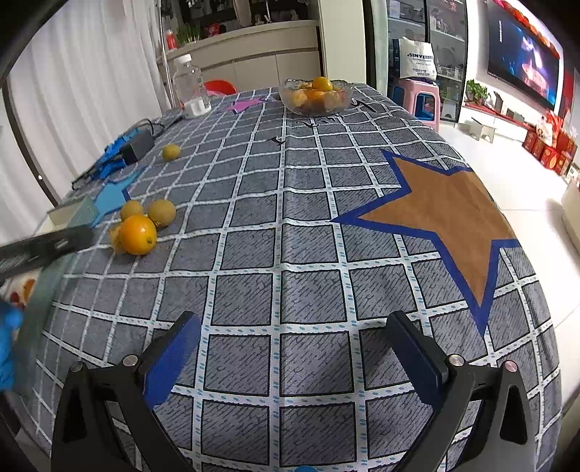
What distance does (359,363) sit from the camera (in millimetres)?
101

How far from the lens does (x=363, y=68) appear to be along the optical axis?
1036 millimetres

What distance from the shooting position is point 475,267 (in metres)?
0.117

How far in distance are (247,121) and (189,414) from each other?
0.390m

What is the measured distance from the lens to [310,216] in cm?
16.8

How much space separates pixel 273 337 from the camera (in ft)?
0.374

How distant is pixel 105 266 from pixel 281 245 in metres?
0.179

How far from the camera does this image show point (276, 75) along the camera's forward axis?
117.7 centimetres

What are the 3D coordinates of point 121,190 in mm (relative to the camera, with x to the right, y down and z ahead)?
(-250, -84, 251)

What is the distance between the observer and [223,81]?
1046 millimetres

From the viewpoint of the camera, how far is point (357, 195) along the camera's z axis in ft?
0.583

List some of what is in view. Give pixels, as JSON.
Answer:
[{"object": "white bag", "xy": [417, 60]}]

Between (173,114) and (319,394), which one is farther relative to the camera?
(173,114)

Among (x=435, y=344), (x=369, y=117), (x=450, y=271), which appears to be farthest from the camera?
(x=369, y=117)

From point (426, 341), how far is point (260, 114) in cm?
40.2

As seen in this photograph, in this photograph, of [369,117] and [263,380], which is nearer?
[263,380]

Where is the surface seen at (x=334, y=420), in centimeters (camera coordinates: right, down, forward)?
(2.1, 8.3, 8.3)

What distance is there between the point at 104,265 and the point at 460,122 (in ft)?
8.578
